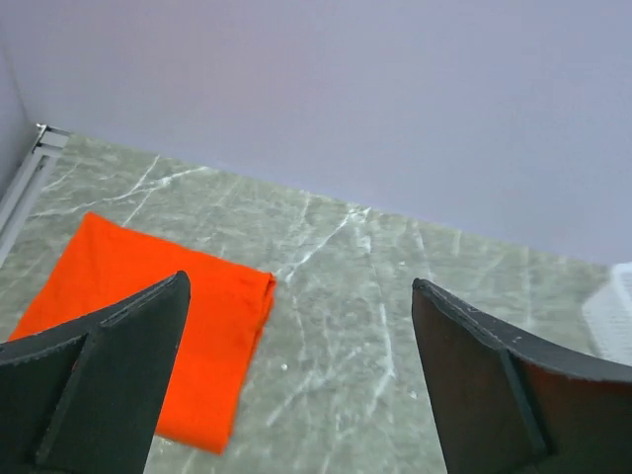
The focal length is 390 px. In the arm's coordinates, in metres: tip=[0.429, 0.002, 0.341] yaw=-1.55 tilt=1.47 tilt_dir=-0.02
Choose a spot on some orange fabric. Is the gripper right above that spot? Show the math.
Orange fabric: at (109, 262)
Spot straight below the gripper: (206, 409)
Offset right in the picture ~ -0.131 m
Offset up in the picture ~ 0.144 m
Picture right, in the arm's axes = (cos(yaw), sin(yaw)) = (cos(-1.55), sin(-1.55)) = (0.021, -1.000)
Picture up, in the arm's axes = (-sin(yaw), cos(yaw)) = (1.000, 0.021)
Move = offset right * picture right + offset up * picture up = -0.131 * (0.021, -1.000) + 0.144 * (1.000, 0.021) = (0.141, 0.134) m
Goal = tip + move = (0.429, 0.002) + (0.141, 0.134) = (0.570, 0.136) m
Distance to move = sqrt(0.141**2 + 0.134**2) = 0.195 m
Lined up (within 0.02 m)? 0.195 >= 0.02, so no
